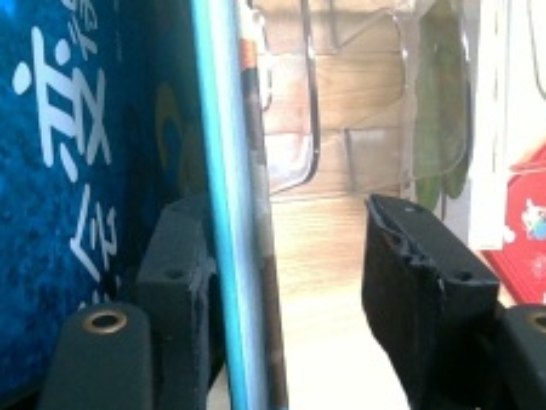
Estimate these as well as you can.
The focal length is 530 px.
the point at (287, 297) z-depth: 35.7cm
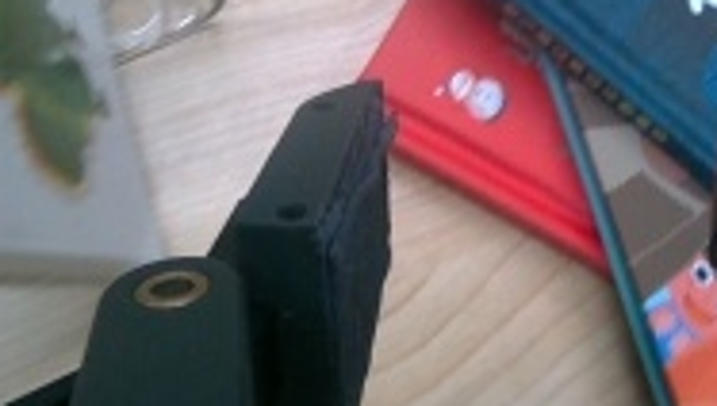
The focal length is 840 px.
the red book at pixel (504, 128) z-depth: 18.9cm
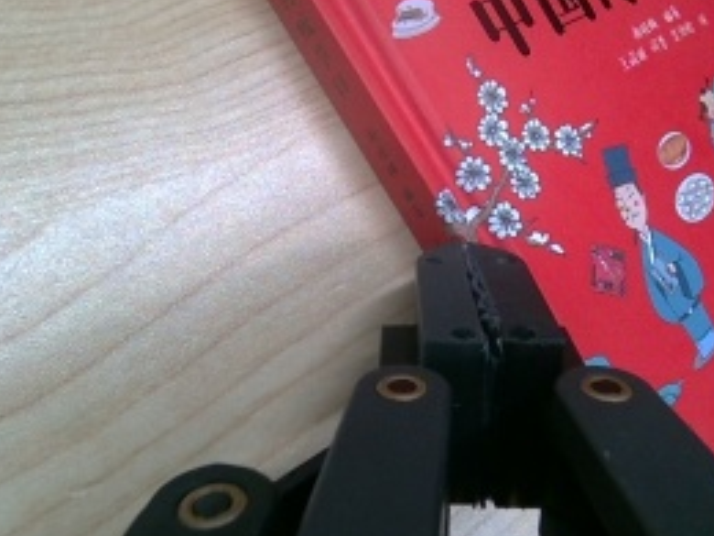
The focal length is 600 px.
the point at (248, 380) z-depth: 9.3cm
